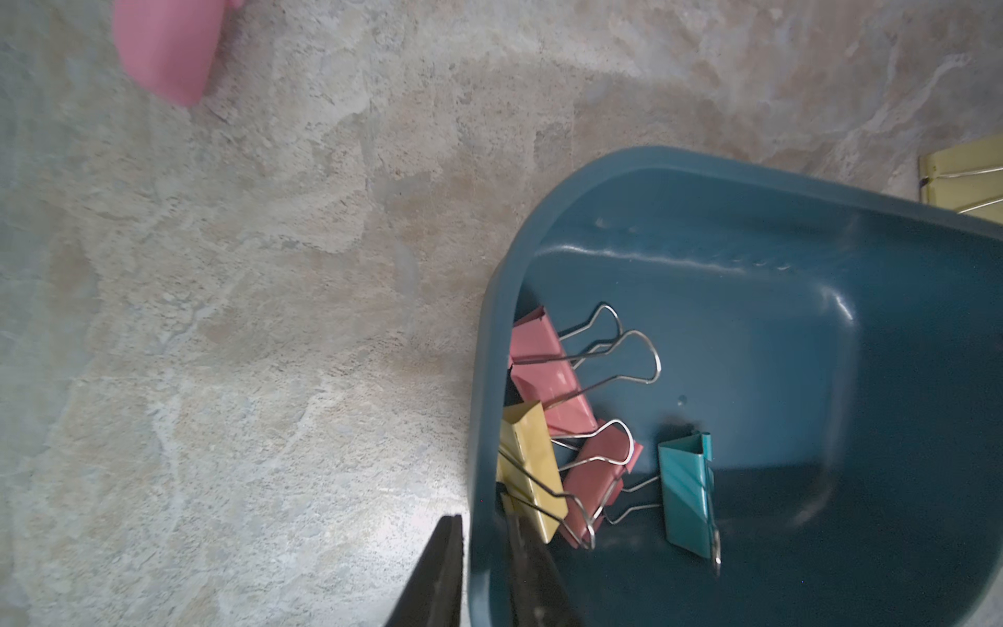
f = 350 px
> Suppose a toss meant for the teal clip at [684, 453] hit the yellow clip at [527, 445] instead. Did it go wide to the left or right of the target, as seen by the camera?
Left
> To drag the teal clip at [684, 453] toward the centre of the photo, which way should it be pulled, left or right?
Left
